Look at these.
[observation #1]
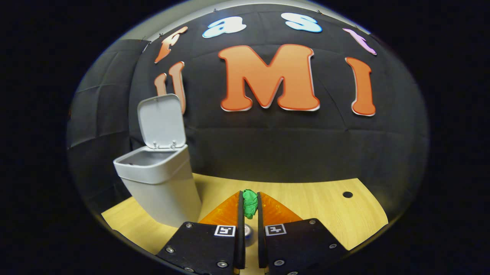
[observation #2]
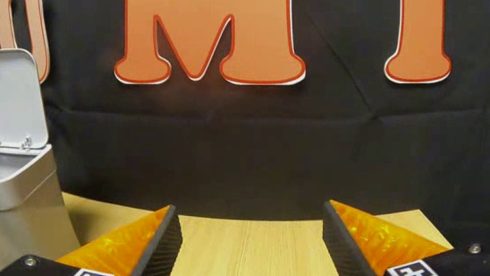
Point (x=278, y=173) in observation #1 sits 0.52 metres from the camera.
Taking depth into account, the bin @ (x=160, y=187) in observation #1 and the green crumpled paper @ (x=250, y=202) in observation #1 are 0.23 metres apart.
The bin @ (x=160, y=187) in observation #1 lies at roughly 0.22 metres from the camera.
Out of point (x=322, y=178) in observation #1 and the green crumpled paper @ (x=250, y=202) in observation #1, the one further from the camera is point (x=322, y=178) in observation #1.
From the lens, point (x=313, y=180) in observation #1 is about 0.49 metres away.
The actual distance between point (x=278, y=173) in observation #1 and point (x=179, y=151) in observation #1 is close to 0.42 metres.
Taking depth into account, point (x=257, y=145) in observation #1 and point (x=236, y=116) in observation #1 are 0.15 metres apart.
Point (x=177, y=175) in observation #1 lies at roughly 0.26 metres from the camera.
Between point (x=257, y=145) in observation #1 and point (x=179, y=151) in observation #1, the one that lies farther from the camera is point (x=257, y=145) in observation #1.
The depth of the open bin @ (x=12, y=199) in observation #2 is 0.29 metres.
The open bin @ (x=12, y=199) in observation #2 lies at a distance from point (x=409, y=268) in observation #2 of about 0.43 metres.
